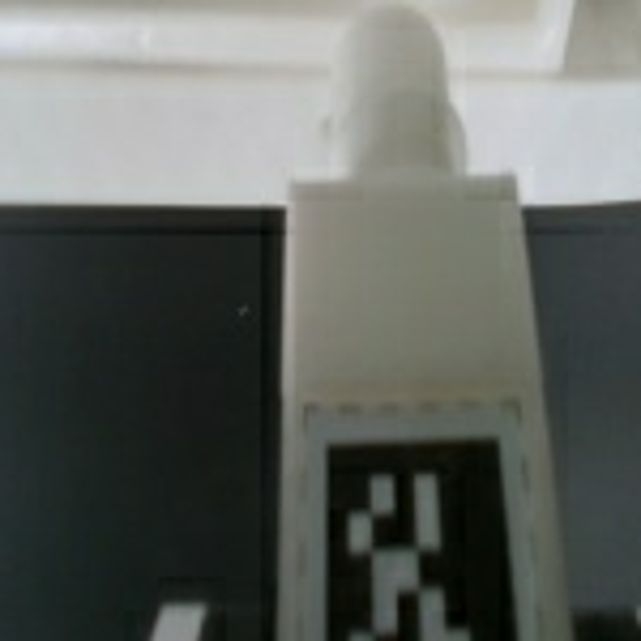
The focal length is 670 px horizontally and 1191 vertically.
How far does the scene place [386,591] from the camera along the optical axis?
0.07 m

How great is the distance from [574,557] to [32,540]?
8.51 inches

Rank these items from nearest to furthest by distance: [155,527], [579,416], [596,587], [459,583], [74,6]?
[459,583] → [74,6] → [579,416] → [155,527] → [596,587]

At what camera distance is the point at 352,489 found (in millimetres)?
73

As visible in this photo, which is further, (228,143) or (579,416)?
(579,416)

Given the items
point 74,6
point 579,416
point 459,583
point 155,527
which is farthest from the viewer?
point 155,527

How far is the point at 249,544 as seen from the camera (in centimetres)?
27.1

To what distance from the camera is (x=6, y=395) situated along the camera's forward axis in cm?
22.8

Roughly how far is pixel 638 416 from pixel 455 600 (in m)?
0.19

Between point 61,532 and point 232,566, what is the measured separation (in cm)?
6.4

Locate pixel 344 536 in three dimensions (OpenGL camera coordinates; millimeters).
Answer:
(3, -13, -72)

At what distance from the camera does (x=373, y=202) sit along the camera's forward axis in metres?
0.08

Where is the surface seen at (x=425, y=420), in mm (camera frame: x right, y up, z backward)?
(12, -6, -75)

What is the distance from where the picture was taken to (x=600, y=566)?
0.927 feet

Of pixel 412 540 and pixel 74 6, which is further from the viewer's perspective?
pixel 74 6

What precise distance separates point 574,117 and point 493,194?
6.8 cm

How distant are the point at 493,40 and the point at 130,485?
0.17 metres

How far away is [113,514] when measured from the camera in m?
0.26

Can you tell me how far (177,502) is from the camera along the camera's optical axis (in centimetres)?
25.7

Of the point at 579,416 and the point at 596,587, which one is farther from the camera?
the point at 596,587

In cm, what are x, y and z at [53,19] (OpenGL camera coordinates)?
(-5.1, 3.2, -13.2)

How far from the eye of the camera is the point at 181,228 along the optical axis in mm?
196
